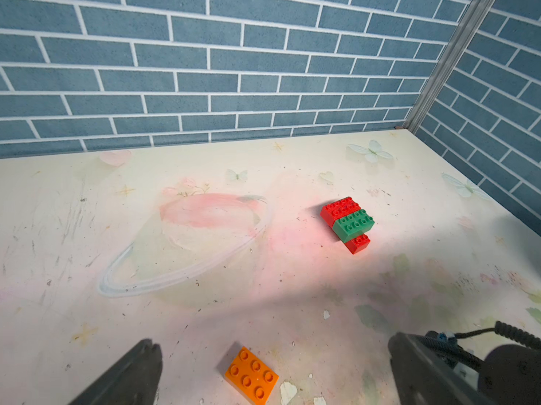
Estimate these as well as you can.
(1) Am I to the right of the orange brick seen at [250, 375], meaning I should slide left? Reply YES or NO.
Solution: YES
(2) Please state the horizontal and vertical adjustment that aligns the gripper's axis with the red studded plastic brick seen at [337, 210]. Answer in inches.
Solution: right by 4.1 and down by 4.3
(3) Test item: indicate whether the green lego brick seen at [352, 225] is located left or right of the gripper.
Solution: right
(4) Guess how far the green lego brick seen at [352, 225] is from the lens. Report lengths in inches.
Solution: 15.3
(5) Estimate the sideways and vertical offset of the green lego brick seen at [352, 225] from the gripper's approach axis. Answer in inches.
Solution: right by 4.8 and down by 4.7
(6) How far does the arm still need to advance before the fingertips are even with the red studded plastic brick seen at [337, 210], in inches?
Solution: 11.7
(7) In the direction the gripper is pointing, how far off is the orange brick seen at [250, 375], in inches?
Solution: 3.4
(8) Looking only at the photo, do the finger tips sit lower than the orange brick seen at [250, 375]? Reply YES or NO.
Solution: NO
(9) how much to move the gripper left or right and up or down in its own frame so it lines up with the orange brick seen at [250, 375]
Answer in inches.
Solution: left by 1.0 and down by 6.9
